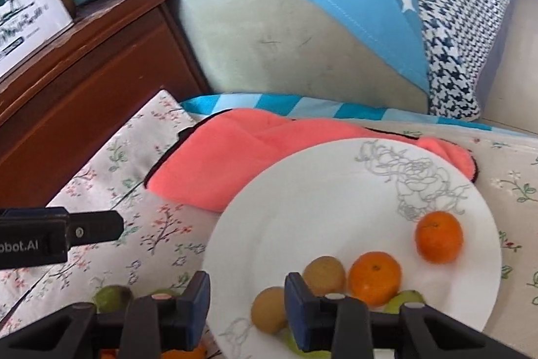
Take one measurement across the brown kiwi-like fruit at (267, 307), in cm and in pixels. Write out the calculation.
True span ≈ 2.8 cm
Endpoints: (266, 288), (270, 334)
Apparent span = sqrt((270 - 266)^2 + (334 - 288)^2) = 46 px
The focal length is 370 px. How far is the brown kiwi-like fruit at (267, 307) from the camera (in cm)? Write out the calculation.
Depth = focal length * true span / apparent span = 370 * 2.8 / 46 = 22.5 cm
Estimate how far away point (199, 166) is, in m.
0.339
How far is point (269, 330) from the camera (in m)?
0.213
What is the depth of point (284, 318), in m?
0.208
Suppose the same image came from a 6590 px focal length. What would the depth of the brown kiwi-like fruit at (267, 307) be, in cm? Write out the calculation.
Depth = focal length * true span / apparent span = 6590 * 2.8 / 46 = 401.1 cm
